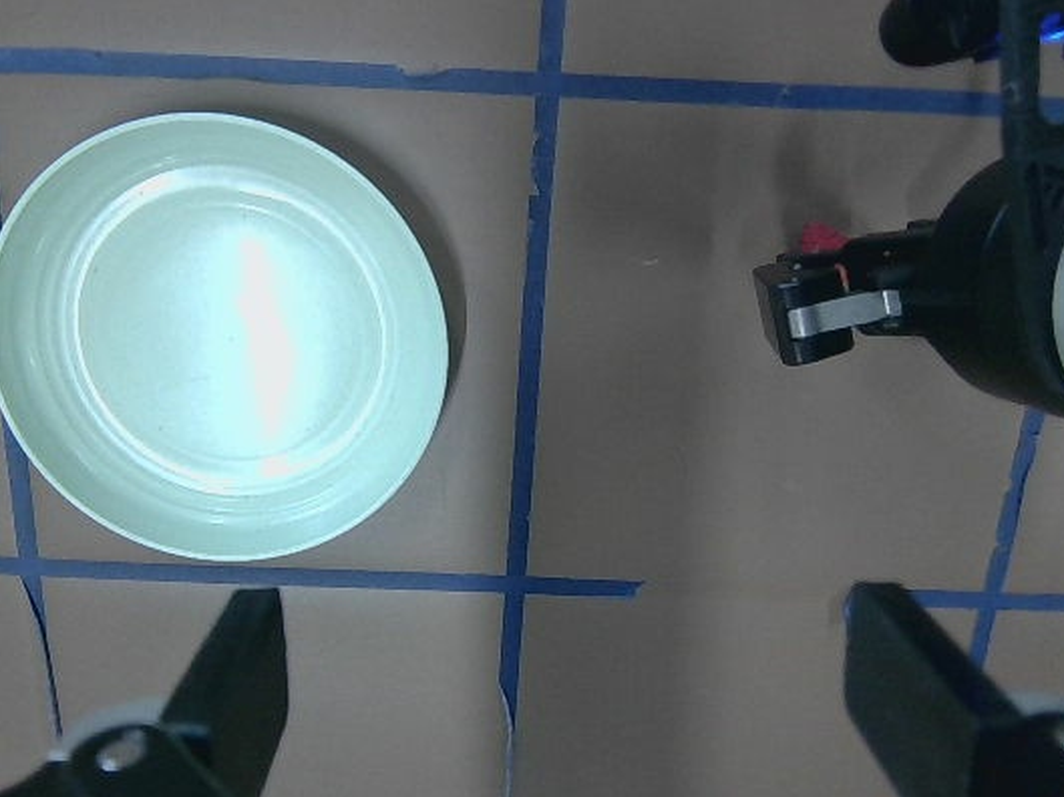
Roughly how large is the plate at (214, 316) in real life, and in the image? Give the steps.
True size: about 19.7 cm
Edges: (47, 169), (381, 504)
Size in pixels = sqrt((381 - 47)^2 + (504 - 169)^2) = 473 px
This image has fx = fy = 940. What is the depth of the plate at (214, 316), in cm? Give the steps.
Depth = focal length * true size / size in pixels = 940 * 19.7 / 473 = 39.2 cm
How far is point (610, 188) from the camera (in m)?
0.409
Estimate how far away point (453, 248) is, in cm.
41.6
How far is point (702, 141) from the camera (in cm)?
40.4
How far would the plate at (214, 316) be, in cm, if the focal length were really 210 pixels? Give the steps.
Depth = focal length * true size / size in pixels = 210 * 19.7 / 473 = 8.7 cm
